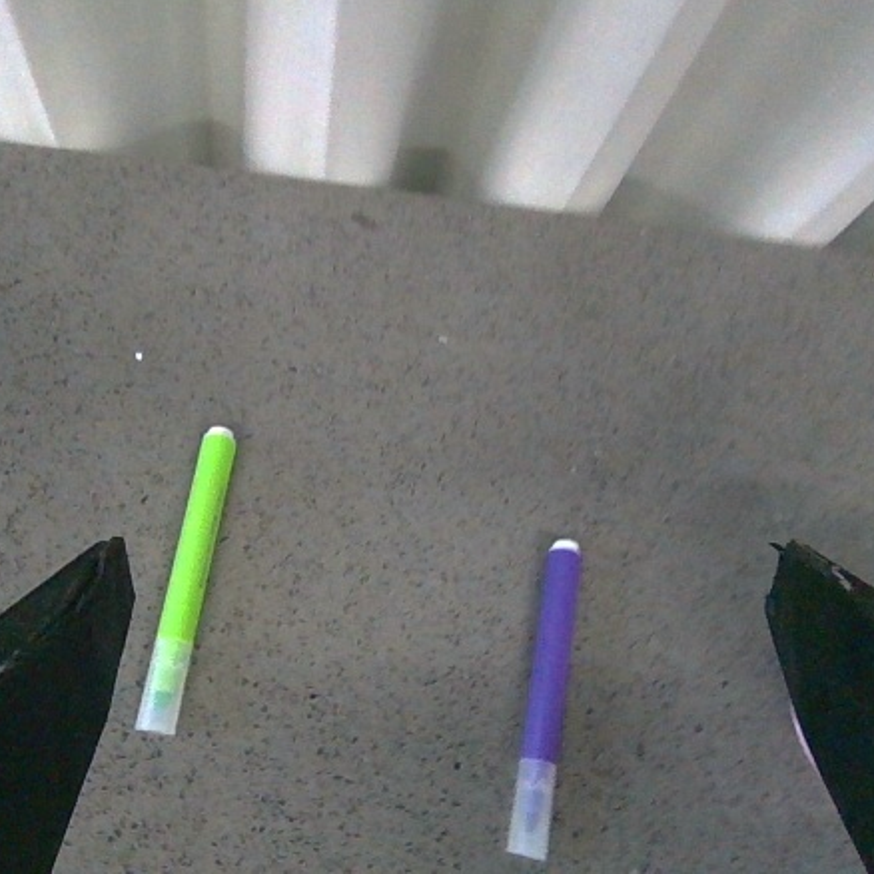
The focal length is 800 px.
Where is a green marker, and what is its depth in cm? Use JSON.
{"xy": [184, 595], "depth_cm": 33.5}
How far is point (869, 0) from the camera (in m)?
0.389
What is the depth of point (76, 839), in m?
0.295
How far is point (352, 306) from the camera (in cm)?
43.5
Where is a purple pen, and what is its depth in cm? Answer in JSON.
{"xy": [547, 685], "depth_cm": 34.3}
